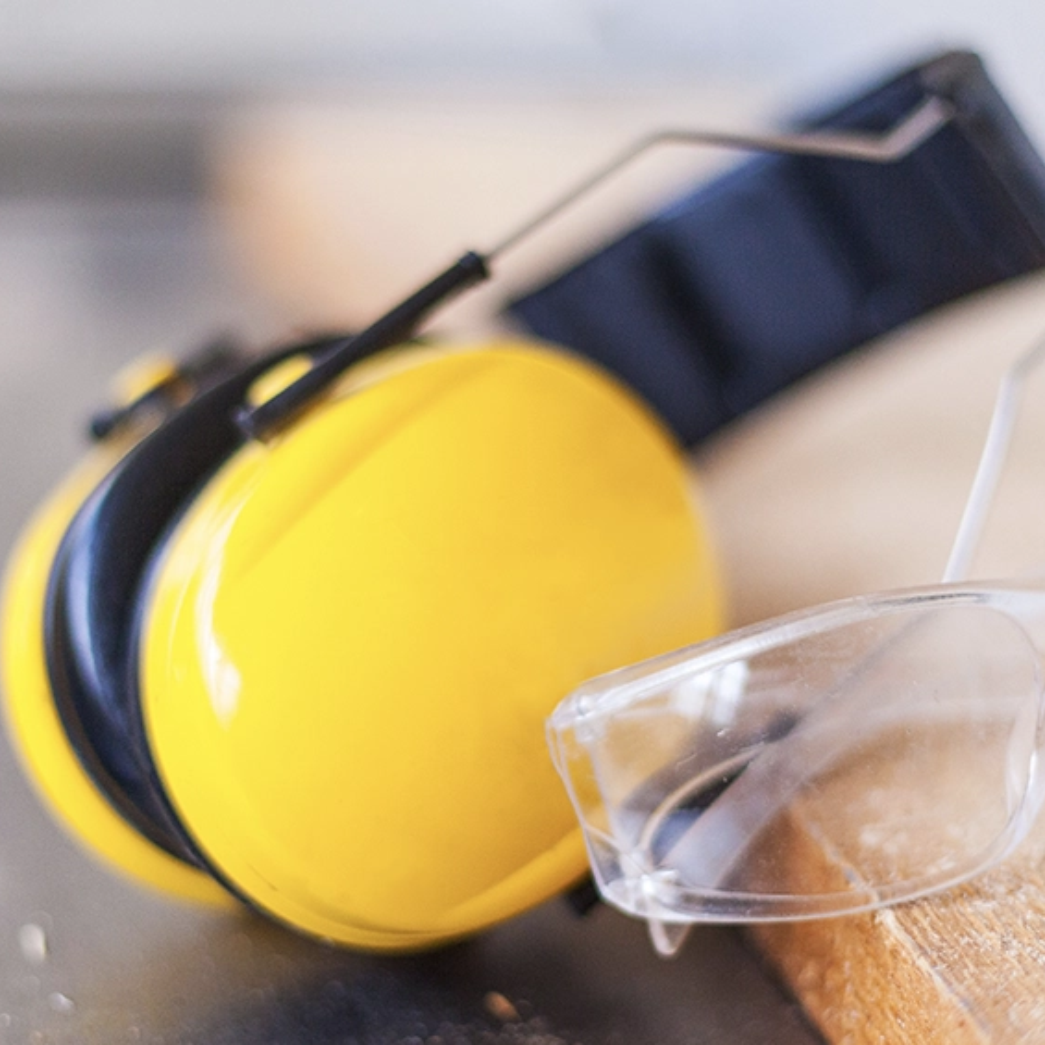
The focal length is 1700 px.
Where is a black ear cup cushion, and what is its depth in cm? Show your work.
Pixel: (111, 598)
Endpoints: (98, 786), (198, 393)
Apparent size = sqrt((198 - 98)**2 + (786 - 393)**2) = 406 px
True size ~ 6.2 cm
Depth = focal length * true size / apparent size = 1700 * 6.2 / 406 = 26.0 cm
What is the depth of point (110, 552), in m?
0.260
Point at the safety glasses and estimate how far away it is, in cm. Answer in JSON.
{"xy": [922, 718], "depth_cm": 27.7}
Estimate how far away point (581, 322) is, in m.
0.380
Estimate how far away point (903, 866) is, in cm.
27.0
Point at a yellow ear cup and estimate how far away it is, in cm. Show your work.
Pixel: (413, 635)
Endpoints: (246, 897), (587, 365)
Apparent size = sqrt((587 - 246)**2 + (897 - 365)**2) = 632 px
True size ~ 9.5 cm
Depth = focal length * true size / apparent size = 1700 * 9.5 / 632 = 25.6 cm
